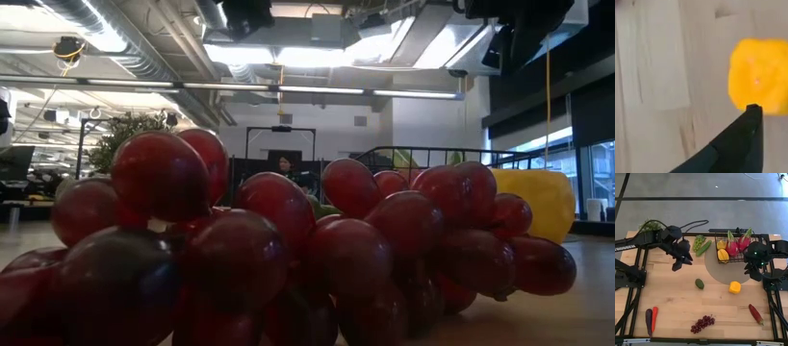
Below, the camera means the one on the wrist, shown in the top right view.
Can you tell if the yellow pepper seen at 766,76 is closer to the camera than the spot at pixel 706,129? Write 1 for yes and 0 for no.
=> 1
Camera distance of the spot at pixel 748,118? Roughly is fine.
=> 9 cm
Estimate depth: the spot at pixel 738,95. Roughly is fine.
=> 24 cm
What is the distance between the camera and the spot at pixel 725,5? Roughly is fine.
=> 33 cm
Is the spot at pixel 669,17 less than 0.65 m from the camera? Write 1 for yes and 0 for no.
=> 1
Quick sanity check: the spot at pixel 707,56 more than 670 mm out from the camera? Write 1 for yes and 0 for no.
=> 0
